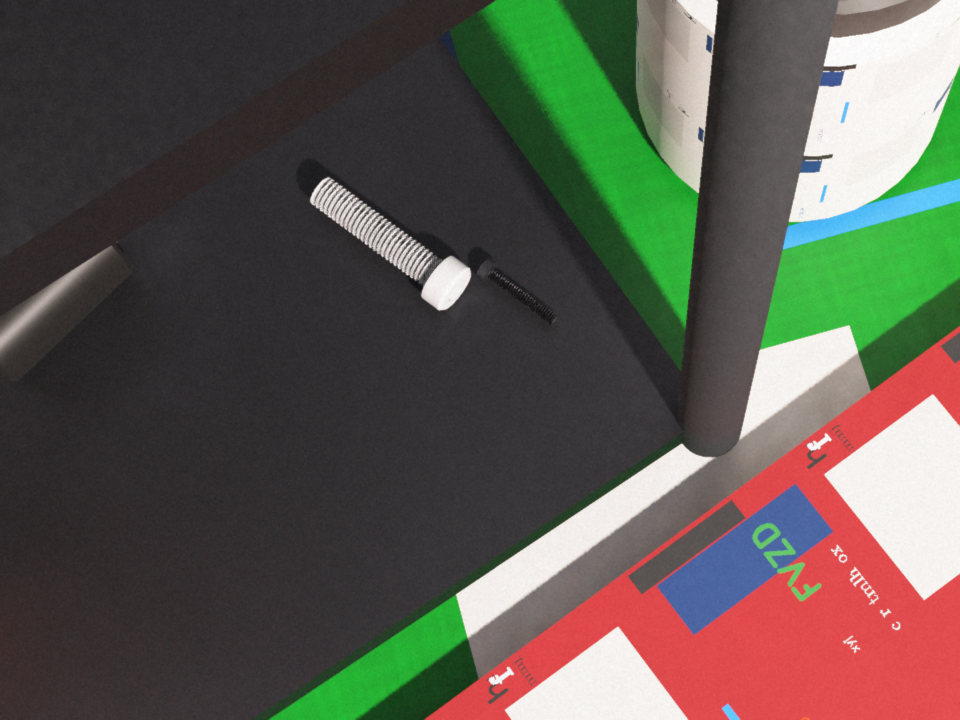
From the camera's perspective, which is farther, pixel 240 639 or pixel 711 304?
pixel 240 639

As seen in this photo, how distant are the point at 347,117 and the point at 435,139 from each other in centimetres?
2.3

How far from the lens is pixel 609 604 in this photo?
1.611 ft

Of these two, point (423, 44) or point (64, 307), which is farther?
point (64, 307)

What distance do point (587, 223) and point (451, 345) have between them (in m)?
0.049

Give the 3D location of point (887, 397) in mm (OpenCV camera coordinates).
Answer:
(96, 9, 500)

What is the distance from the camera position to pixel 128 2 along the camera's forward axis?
21.9 cm

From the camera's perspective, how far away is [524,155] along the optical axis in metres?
0.520

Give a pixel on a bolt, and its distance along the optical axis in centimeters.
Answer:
(514, 290), 50.7 centimeters

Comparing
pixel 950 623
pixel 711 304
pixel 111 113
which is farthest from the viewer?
pixel 950 623

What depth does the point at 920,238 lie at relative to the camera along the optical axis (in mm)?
521

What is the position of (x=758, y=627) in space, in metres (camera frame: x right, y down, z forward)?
(0.064, 0.061, 0.487)

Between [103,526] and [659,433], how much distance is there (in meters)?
0.133

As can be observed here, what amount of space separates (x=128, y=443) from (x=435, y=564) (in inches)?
3.14

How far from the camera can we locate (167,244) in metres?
0.520

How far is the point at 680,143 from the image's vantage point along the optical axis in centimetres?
50.2

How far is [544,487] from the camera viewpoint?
0.498 metres

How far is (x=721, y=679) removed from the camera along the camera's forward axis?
485 mm
